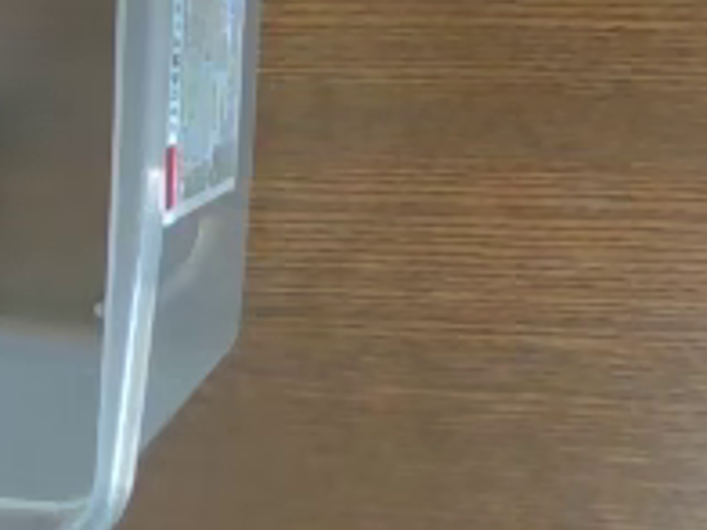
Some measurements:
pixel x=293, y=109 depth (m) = 0.288
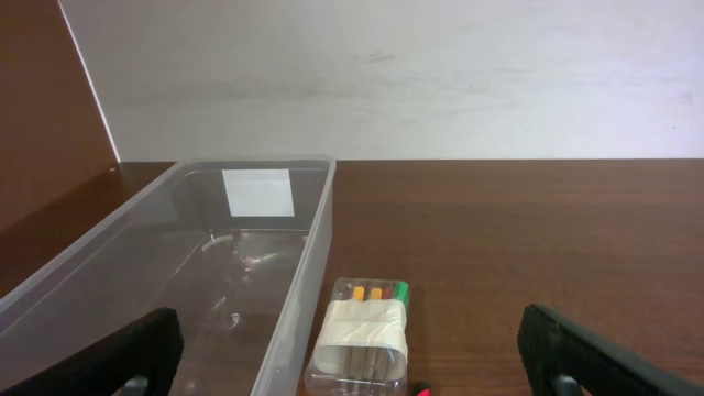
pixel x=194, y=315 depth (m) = 0.339
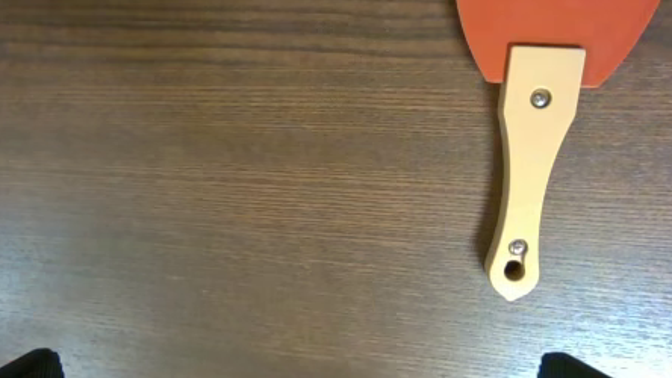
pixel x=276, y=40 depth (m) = 0.276
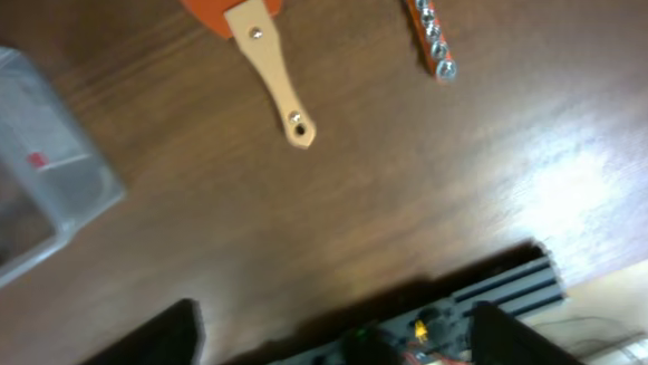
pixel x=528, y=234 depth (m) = 0.356
